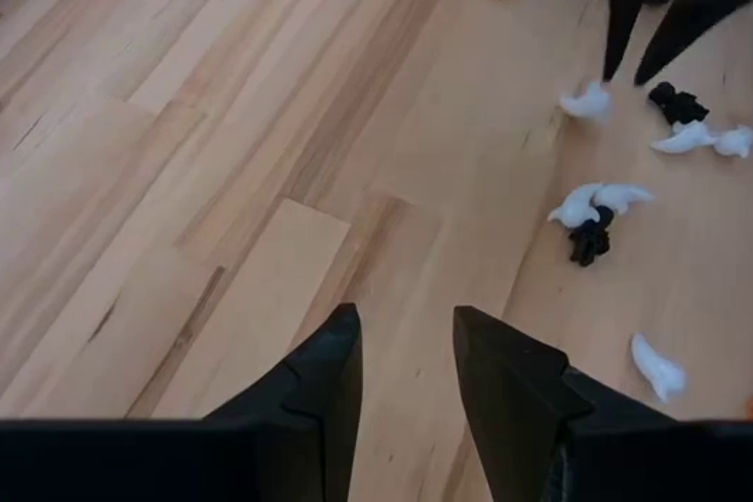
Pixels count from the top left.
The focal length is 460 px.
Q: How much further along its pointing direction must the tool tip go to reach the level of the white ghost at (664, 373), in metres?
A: 0.092 metres
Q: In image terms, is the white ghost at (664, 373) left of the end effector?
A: nope
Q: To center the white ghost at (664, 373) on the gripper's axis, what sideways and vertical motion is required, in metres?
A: right: 0.130 metres, then down: 0.076 metres
